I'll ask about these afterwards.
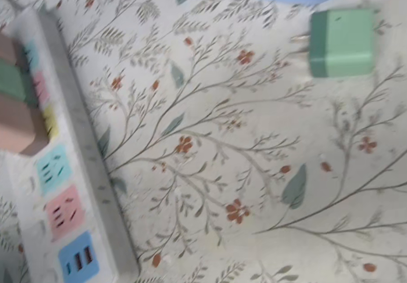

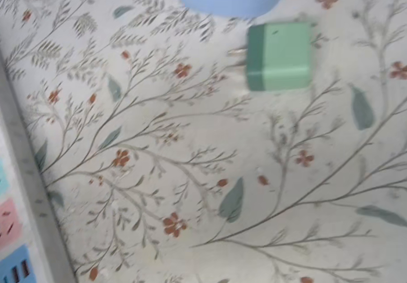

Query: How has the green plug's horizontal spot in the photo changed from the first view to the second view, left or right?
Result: left
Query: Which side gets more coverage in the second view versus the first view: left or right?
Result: right
